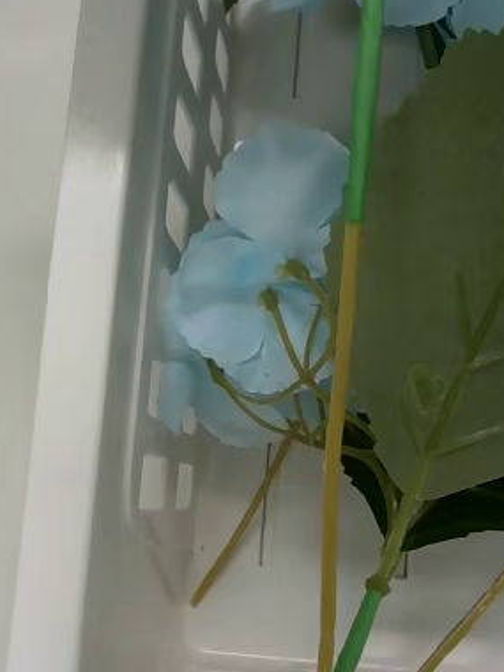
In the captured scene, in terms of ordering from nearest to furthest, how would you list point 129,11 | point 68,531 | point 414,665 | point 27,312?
point 68,531 → point 129,11 → point 414,665 → point 27,312

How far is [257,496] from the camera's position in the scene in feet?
0.799

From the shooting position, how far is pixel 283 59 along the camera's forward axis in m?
0.286

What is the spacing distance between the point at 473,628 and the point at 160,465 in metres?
0.126

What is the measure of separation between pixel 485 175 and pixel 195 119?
0.113 m

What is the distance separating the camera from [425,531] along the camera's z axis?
187 millimetres

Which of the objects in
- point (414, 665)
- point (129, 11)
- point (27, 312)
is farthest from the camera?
point (27, 312)

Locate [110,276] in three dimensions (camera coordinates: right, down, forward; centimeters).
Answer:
(-3.2, -1.3, 16.0)

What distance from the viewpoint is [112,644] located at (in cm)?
15.6

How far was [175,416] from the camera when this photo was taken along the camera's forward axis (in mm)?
200

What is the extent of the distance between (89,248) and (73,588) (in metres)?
0.076

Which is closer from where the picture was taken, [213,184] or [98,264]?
[98,264]

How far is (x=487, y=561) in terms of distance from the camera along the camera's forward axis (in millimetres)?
236

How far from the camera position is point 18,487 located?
26.2 centimetres

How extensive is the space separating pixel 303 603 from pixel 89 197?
15.3cm

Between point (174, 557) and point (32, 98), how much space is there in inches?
7.89

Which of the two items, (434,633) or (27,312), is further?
(27,312)

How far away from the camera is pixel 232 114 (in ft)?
0.908

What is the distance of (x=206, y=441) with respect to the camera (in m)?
0.249

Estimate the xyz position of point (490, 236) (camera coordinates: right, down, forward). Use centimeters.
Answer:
(4.7, -2.0, 14.1)

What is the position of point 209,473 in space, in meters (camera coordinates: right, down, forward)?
(-0.015, 0.050, 0.247)

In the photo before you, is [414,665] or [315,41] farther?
[315,41]

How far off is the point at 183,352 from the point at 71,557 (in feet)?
0.228
